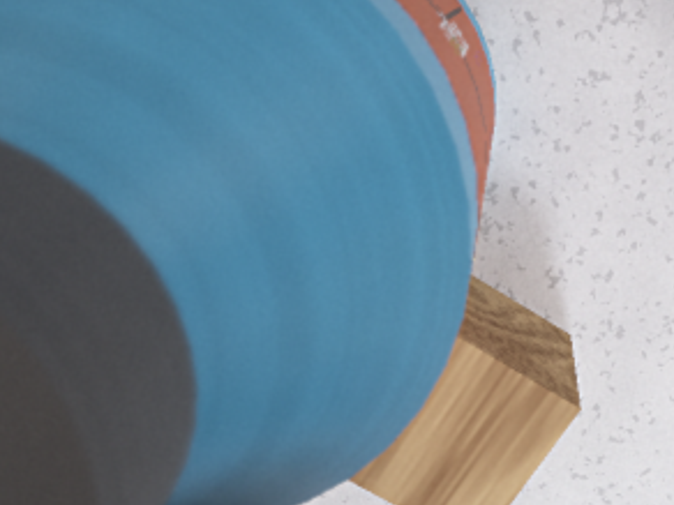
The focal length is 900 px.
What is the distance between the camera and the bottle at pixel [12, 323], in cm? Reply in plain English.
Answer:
Measured from the camera, the bottle at pixel [12, 323] is 4.2 cm away.
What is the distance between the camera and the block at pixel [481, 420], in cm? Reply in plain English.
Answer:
Measured from the camera, the block at pixel [481, 420] is 14.8 cm away.
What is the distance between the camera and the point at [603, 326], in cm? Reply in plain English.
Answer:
Measured from the camera, the point at [603, 326] is 17.3 cm away.
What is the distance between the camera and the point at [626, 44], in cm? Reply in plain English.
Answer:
Measured from the camera, the point at [626, 44] is 15.7 cm away.
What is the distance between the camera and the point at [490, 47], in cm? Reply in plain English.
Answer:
Measured from the camera, the point at [490, 47] is 16.2 cm away.
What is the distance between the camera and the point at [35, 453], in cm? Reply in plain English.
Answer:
Measured from the camera, the point at [35, 453] is 4.3 cm away.
